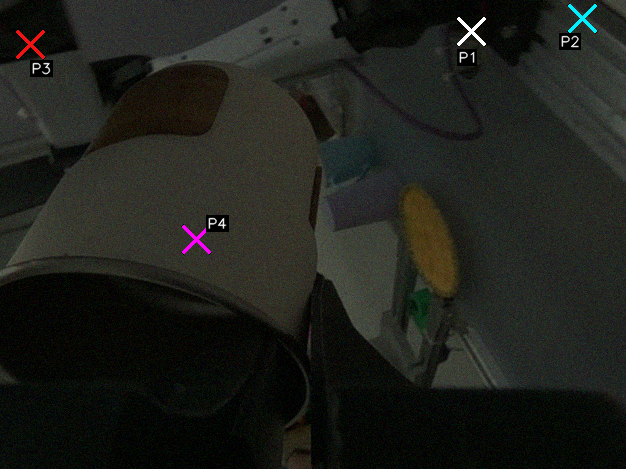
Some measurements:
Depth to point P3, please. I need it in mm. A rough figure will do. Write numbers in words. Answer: Three hundred millimetres.
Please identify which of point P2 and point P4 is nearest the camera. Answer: Point P4.
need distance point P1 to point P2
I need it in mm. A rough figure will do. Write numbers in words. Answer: One hundred forty-nine millimetres.
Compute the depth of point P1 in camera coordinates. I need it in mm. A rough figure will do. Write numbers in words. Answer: Five hundred thirty millimetres.
